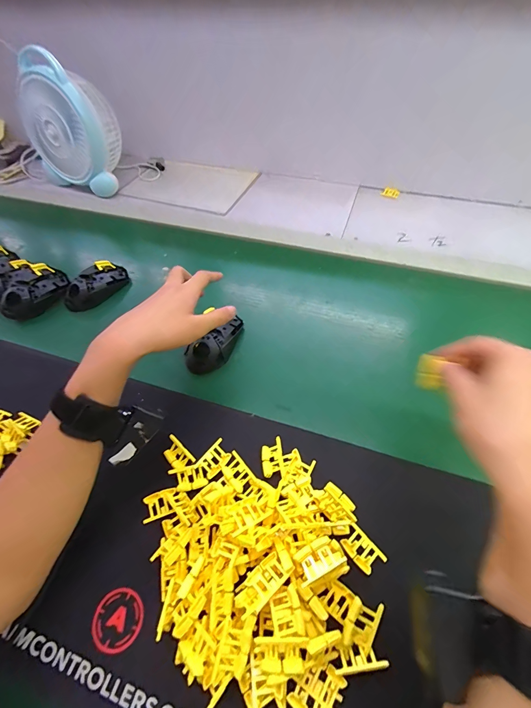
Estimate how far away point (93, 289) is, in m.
0.547
